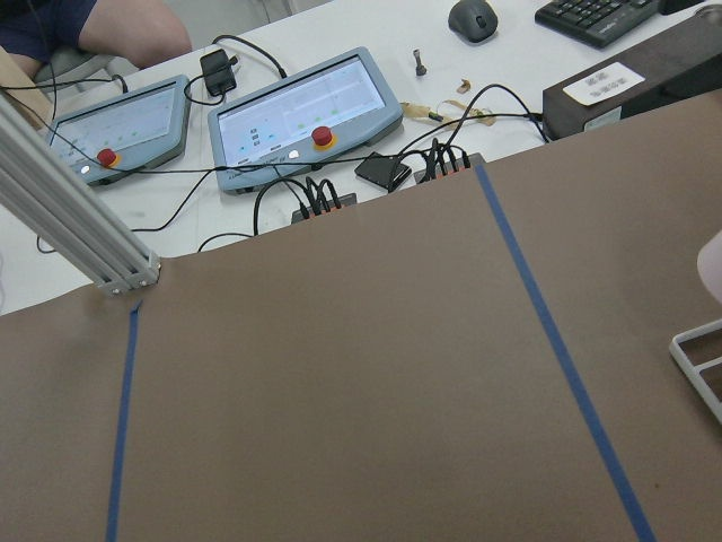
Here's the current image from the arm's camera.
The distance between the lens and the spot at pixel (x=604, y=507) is 35.2cm.
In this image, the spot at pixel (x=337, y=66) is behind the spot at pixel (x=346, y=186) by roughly 12.7cm.
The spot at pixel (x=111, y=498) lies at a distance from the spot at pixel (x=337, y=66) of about 70.8cm.
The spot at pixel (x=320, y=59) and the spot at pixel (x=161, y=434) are 72.8cm apart.
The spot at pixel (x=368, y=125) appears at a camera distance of 76.4cm.
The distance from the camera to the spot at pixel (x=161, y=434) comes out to 47.4cm.
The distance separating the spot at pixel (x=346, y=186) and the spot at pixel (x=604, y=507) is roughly 51.8cm.
